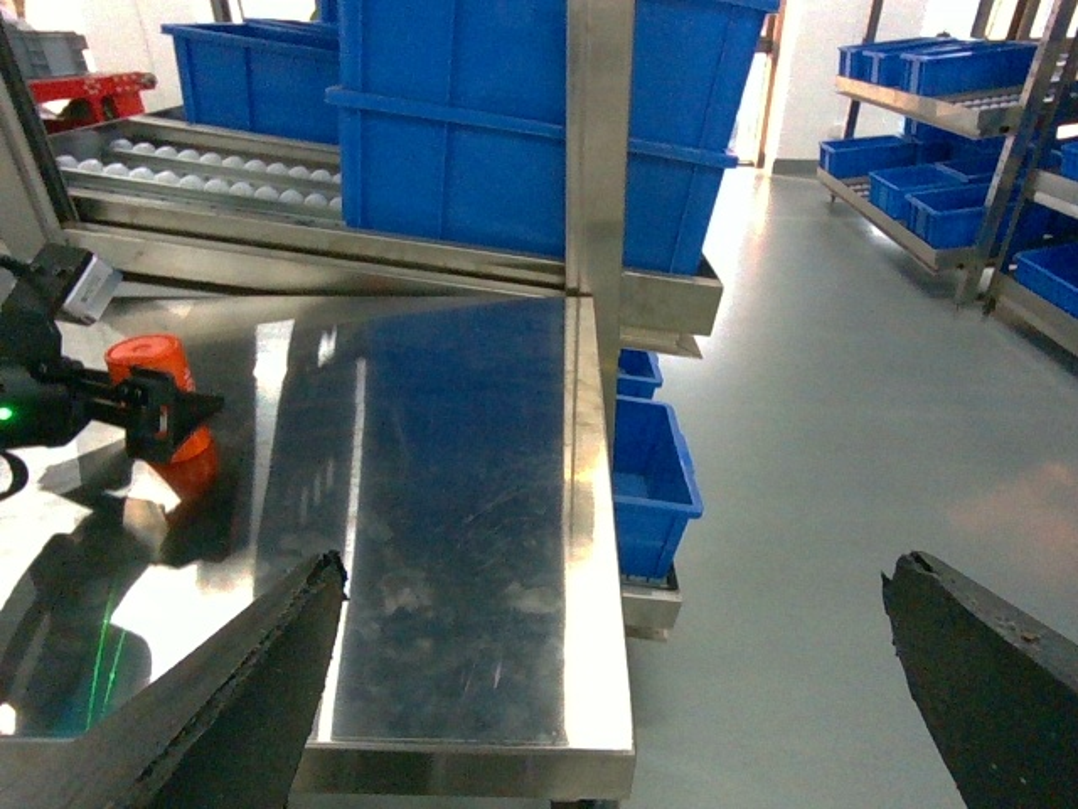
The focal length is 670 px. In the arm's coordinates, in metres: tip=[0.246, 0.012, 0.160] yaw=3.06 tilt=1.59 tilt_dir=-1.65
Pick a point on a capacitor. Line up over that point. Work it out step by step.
Capacitor: at (149, 356)
Spot straight below the gripper: below the picture
Error right in the picture ≈ -0.285 m
Error up in the picture ≈ 0.329 m
Picture right, in the arm's axes = (cos(yaw), sin(yaw)) = (cos(3.06), sin(3.06)) = (-0.997, 0.082)
Picture up, in the arm's axes = (-sin(yaw), cos(yaw)) = (-0.082, -0.997)
Move = error right · picture right + error up · picture up = -0.285 · (-0.997, 0.082) + 0.329 · (-0.082, -0.997) = (0.257, -0.351) m
Target = tip + move = (0.246, 0.012) + (0.257, -0.351) = (0.503, -0.339) m
Length of the move = √(0.257² + (-0.351)²) = 0.435 m
Lined up before the move (within 0.02 m)? 0.435 ≥ 0.02, so no
